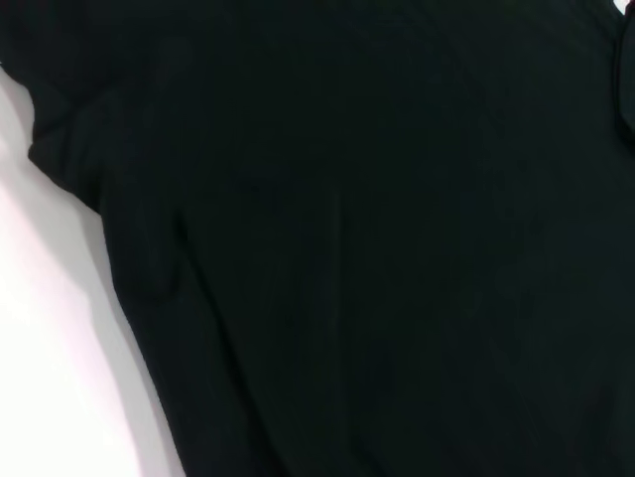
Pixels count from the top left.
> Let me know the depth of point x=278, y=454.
Approx. 8.2 in
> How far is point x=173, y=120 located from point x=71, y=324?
Approx. 3.6 in
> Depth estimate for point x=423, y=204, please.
Approx. 12.0 in
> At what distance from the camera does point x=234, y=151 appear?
Approx. 10.2 in
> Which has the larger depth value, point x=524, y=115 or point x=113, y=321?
Point x=524, y=115
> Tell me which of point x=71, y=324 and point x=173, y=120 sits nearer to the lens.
Point x=71, y=324
